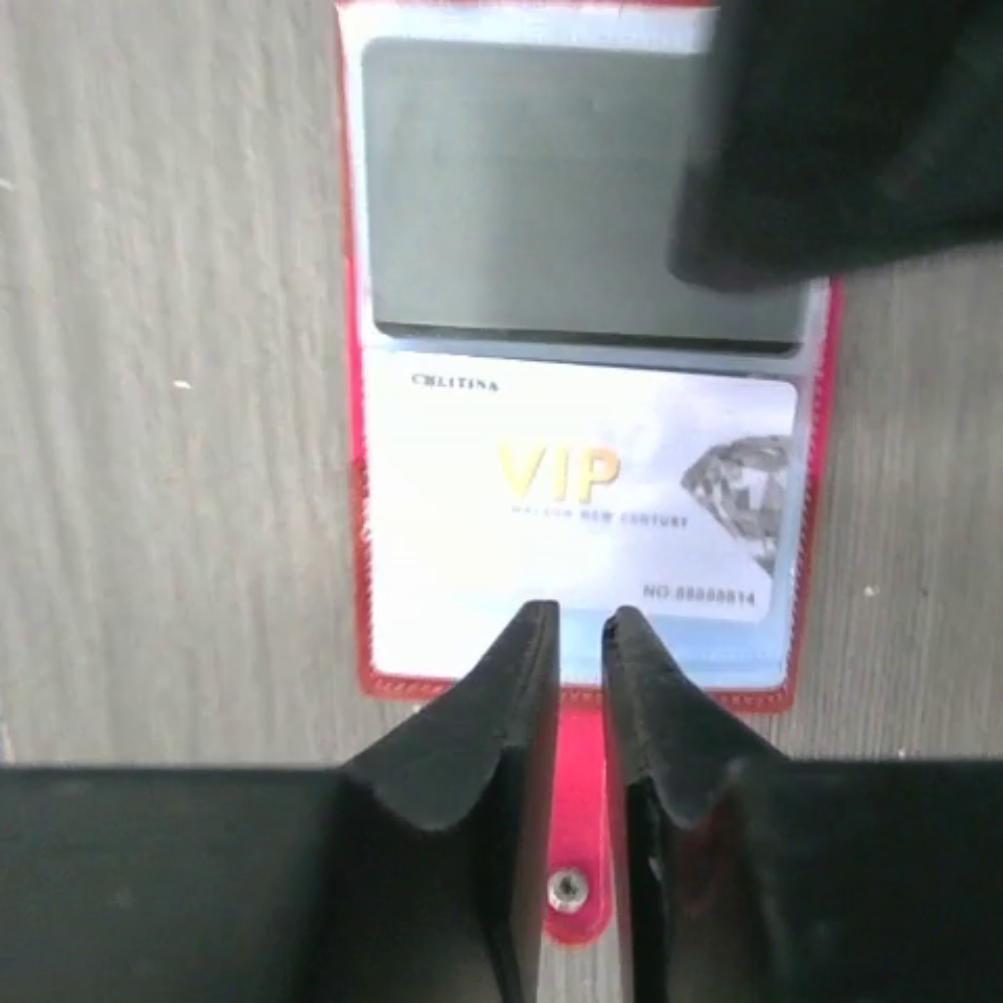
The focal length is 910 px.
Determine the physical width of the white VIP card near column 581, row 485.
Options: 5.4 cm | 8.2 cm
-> 5.4 cm
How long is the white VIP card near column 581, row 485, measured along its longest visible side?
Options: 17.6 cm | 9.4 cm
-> 9.4 cm
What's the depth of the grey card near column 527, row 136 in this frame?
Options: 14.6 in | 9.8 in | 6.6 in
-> 6.6 in
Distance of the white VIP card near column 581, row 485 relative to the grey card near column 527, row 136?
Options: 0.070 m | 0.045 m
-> 0.070 m
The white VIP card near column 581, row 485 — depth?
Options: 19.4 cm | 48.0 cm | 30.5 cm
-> 19.4 cm
